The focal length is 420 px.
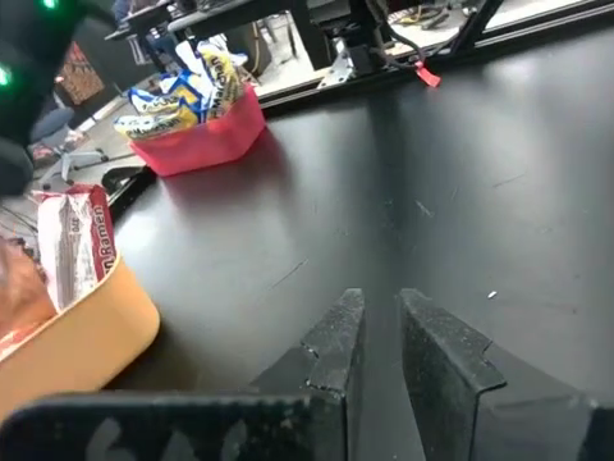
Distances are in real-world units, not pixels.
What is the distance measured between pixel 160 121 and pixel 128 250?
0.188 m

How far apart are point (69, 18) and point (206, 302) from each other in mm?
234

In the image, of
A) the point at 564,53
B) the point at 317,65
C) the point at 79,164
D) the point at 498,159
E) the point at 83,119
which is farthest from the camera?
the point at 83,119

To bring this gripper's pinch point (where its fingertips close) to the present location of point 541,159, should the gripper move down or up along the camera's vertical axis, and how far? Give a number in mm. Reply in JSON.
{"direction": "up", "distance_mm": 82}

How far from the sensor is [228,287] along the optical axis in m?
0.384

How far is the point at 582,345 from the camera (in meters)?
0.211

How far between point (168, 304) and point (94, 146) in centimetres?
472.3

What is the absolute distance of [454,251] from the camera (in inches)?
11.90

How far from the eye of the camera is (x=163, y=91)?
24.48 inches

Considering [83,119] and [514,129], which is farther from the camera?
[83,119]

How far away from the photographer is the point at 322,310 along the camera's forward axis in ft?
1.024

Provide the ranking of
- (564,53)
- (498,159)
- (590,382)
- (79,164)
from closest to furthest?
(590,382) → (498,159) → (564,53) → (79,164)

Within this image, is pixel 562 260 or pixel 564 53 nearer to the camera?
pixel 562 260

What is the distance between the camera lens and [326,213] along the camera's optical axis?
413mm

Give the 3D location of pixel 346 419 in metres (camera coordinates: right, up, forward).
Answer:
(0.006, -0.028, 0.060)

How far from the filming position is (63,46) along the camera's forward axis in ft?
0.960

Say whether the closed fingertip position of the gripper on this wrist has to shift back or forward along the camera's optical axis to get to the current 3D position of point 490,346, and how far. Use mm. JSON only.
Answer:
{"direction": "back", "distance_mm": 38}

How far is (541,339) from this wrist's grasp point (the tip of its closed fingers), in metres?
0.167

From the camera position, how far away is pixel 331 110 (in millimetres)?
618

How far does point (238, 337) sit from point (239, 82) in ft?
1.333

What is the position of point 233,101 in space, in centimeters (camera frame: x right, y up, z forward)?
(-10.2, 18.2, 59.8)

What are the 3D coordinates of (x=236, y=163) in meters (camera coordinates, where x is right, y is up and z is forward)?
(-0.099, 0.096, 0.603)

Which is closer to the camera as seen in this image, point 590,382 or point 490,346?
point 490,346

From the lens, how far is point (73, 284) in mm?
350

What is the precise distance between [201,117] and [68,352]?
368 millimetres

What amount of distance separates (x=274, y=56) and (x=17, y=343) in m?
4.931

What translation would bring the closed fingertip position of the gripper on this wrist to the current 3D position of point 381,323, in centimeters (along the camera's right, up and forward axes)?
(3.2, -4.3, 17.2)
